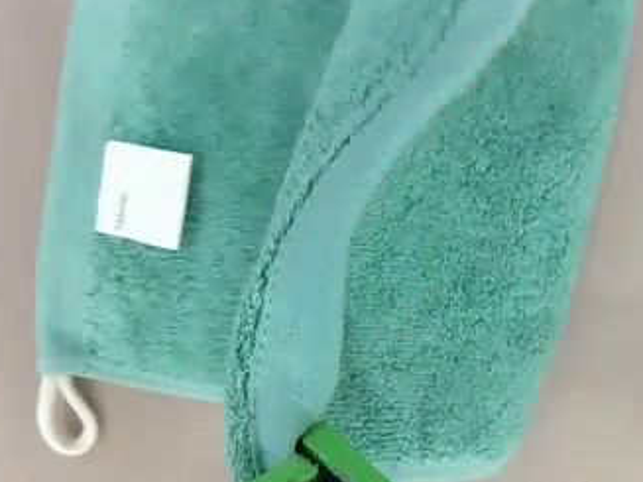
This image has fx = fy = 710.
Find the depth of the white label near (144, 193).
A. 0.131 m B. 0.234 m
B.
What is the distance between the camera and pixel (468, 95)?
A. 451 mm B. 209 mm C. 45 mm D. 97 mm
B.
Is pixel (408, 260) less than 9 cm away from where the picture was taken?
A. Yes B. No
B.
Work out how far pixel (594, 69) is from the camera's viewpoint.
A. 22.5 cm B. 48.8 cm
A.
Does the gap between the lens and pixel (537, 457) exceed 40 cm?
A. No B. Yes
A.
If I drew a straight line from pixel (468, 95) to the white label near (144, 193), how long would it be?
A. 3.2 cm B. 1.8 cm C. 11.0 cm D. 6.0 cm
C.
